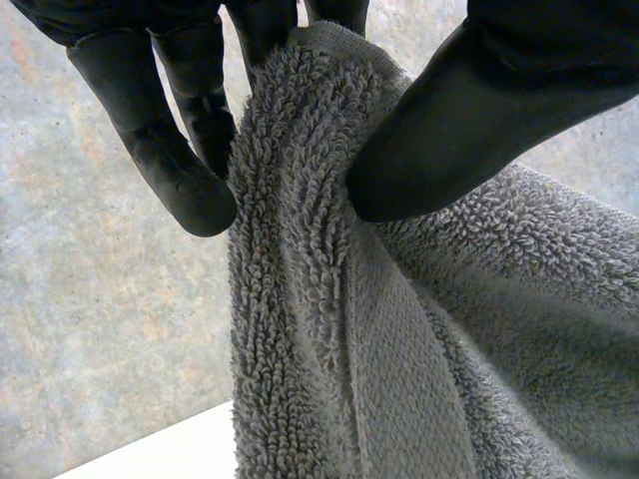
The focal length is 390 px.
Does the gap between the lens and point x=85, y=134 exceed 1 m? no
